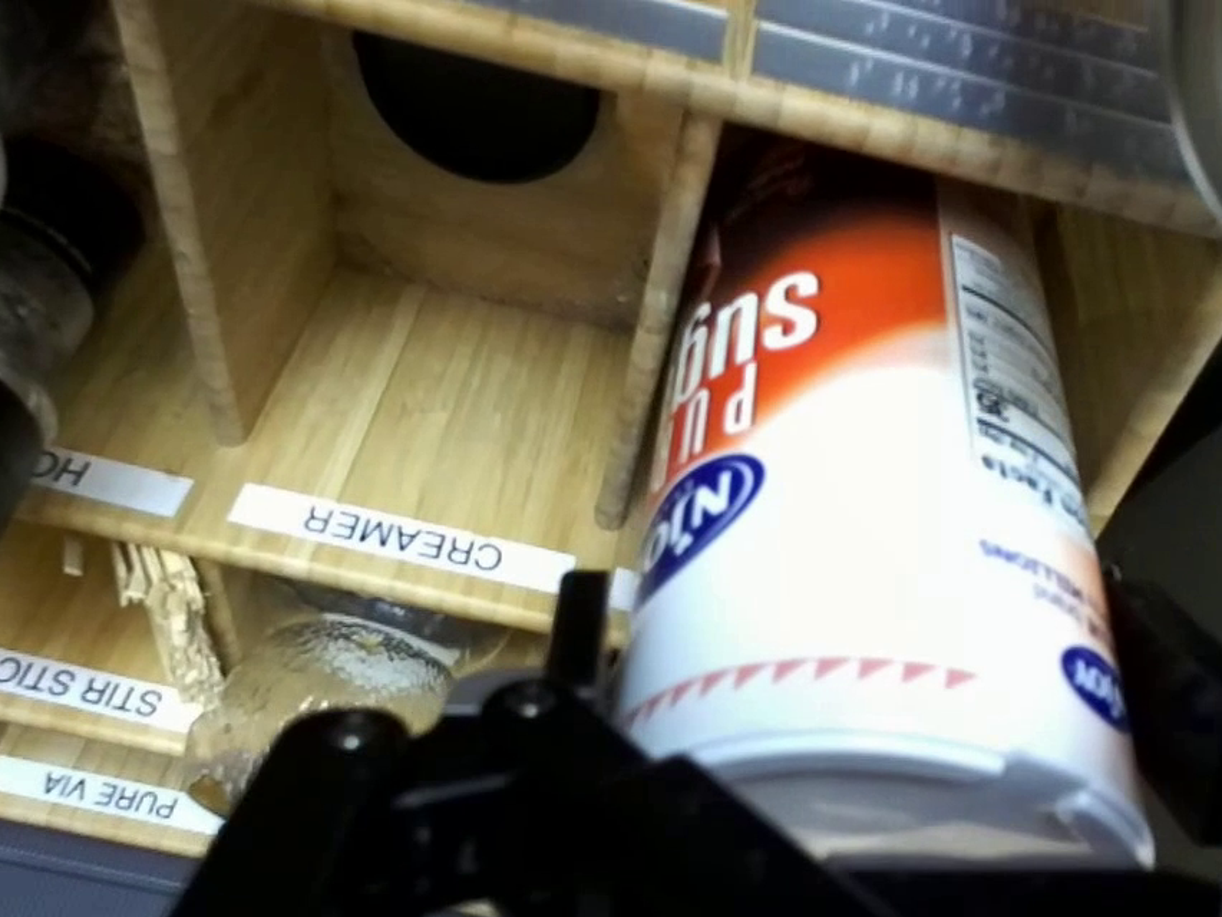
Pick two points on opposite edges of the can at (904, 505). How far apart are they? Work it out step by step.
Real size: about 6.8 cm
Edges: (649, 505), (1083, 505)
Apparent size = 1083 - 649 = 434 px
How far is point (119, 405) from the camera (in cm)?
26.6
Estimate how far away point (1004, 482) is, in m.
0.154
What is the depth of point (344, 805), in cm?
9.9
